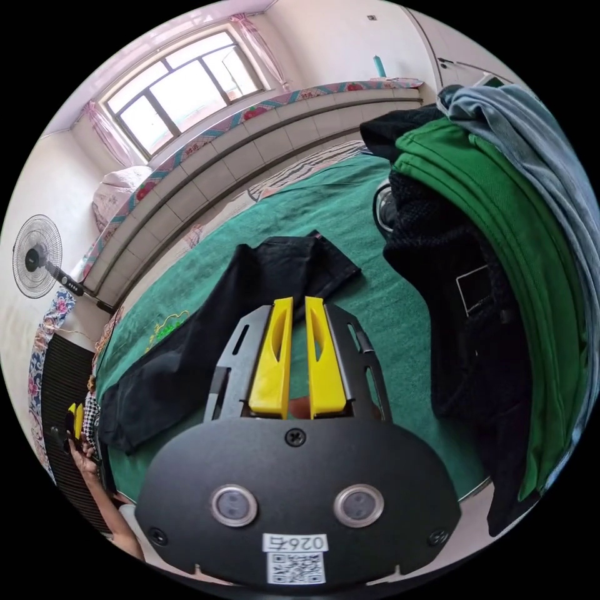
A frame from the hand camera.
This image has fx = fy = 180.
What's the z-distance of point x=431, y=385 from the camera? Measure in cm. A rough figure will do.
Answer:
15 cm
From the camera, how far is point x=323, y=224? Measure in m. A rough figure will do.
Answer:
0.31 m
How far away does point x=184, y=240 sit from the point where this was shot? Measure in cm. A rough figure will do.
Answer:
58 cm
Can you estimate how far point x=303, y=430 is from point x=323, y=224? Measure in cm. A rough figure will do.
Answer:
33 cm
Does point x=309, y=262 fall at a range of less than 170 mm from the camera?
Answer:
no
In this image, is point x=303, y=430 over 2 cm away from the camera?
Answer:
yes
